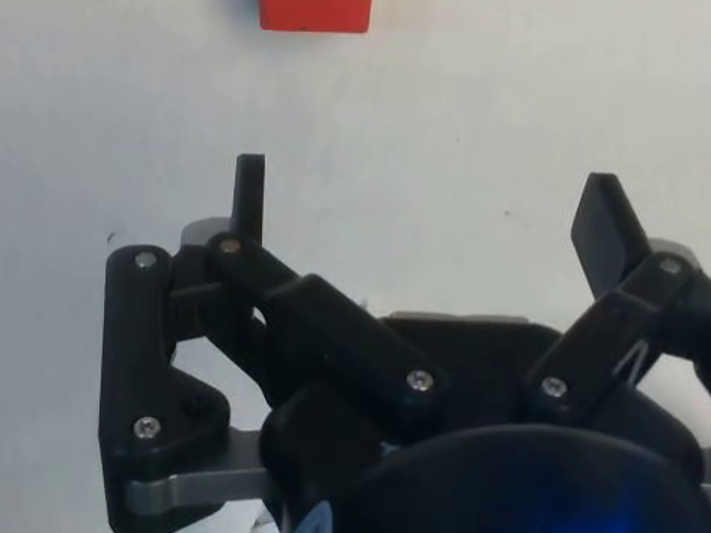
Q: Would you say the point at (671,74) lies more than 0.4 meters from where the camera is? (Y/N)
A: Y
Q: Would you say the point at (550,324) lies more than 0.5 meters from where the camera is? (Y/N)
A: Y
Q: Would you say the point at (336,249) lies more than 0.27 meters from where the camera is? (Y/N)
A: Y
Q: Would you say the point at (549,149) lies more than 0.23 meters from where the camera is? (Y/N)
A: Y
Q: Would you say the point at (280,39) lies more than 0.9 meters from where the camera is? (Y/N)
A: N
